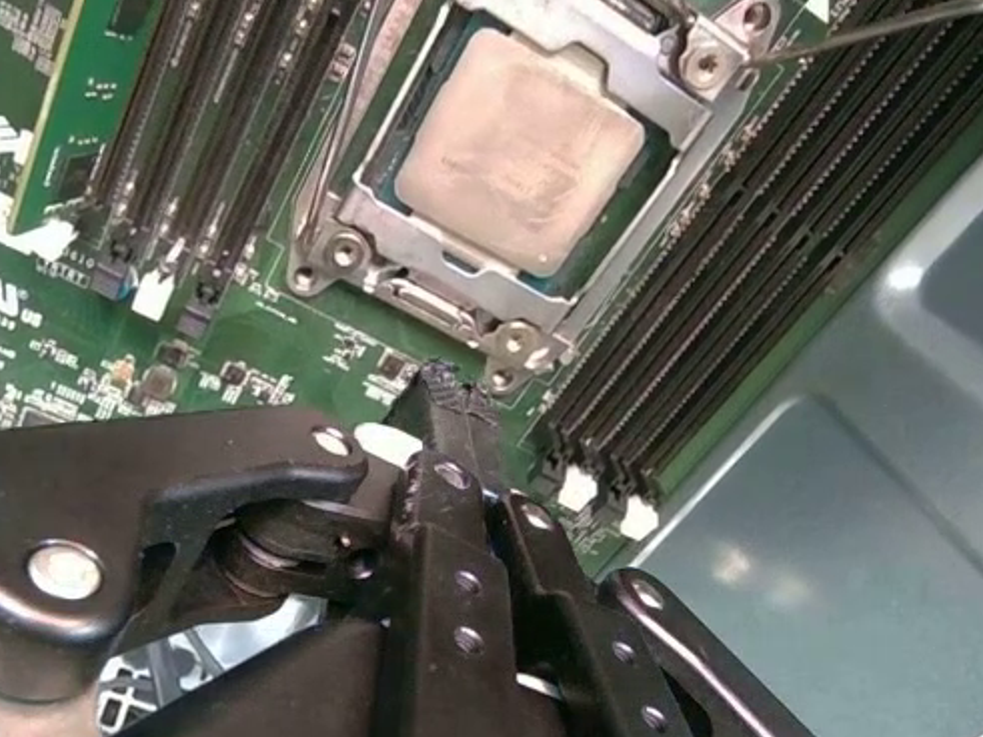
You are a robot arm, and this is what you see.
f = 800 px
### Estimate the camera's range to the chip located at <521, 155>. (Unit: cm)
About 16.7 cm

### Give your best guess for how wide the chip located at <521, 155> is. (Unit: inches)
About 1.7 in

